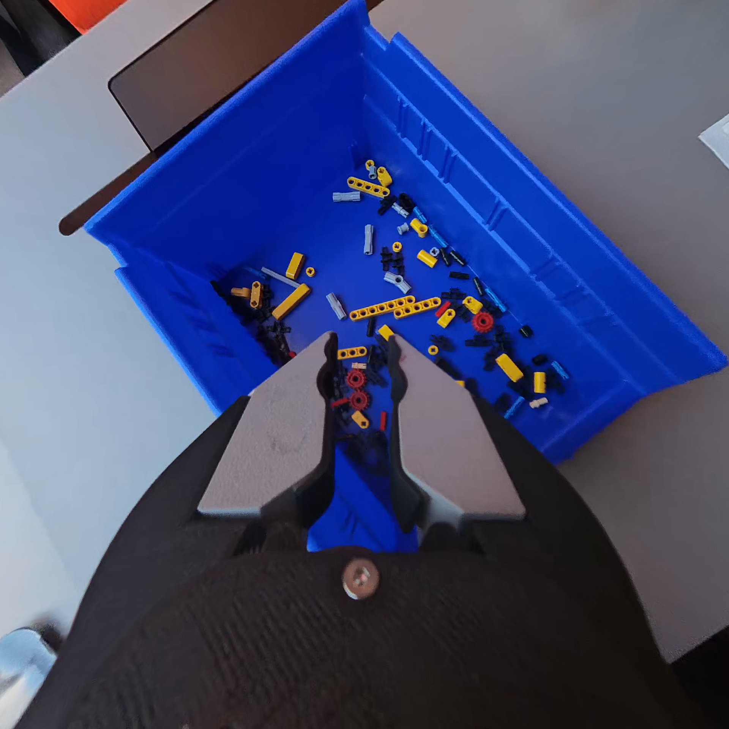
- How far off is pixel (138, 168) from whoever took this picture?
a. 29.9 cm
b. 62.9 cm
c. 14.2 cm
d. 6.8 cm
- a
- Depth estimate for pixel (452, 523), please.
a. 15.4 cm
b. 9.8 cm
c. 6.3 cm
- c
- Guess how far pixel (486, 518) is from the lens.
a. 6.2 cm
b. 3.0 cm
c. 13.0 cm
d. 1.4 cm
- a
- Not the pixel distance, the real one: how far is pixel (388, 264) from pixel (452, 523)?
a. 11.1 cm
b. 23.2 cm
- b
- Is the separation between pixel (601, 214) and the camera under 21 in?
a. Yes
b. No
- a
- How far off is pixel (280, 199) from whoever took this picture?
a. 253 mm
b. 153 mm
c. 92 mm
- a
